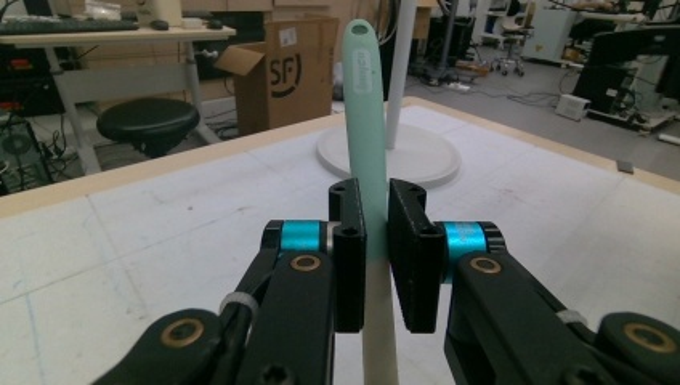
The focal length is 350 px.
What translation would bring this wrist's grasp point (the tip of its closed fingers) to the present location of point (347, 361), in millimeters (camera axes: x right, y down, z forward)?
(-5, 108, 123)

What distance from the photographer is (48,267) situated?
294 mm

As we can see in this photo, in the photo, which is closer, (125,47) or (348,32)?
(348,32)

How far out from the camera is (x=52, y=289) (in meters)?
0.275

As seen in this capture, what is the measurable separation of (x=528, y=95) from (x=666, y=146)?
3.813 feet

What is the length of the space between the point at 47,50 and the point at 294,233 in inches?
77.00

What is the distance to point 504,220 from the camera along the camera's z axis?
0.389 meters

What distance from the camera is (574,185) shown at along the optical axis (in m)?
0.469

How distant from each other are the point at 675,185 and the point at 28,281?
2.589 feet

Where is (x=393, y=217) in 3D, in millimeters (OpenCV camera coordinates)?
(15, 7, 97)

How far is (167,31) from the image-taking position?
139.7 centimetres

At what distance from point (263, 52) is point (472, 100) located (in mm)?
2018

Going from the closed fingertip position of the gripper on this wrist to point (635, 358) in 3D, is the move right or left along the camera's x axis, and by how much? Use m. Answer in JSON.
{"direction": "right", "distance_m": 0.032}

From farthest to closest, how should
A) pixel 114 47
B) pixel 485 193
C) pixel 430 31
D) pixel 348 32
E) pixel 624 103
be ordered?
pixel 430 31, pixel 624 103, pixel 114 47, pixel 485 193, pixel 348 32

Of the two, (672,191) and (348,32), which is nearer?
(348,32)

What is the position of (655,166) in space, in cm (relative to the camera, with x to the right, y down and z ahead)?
(188.8, -15.5, 207.0)

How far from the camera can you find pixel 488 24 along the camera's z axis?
14.598 ft

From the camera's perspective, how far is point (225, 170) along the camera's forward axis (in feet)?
1.481

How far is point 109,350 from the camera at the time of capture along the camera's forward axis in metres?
0.234

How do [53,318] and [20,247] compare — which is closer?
[53,318]

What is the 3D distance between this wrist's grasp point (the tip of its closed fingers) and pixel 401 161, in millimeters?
375

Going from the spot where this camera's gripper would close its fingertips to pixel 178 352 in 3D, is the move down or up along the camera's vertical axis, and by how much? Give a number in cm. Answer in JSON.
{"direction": "down", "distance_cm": 1.7}

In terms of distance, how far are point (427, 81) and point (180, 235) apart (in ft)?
11.012

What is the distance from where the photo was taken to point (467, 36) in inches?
138.42

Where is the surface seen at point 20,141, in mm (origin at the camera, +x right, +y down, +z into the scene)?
(-1213, -189, 1309)

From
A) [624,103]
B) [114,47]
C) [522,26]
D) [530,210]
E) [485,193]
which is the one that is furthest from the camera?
[522,26]

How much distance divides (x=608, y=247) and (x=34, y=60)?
2.855 metres
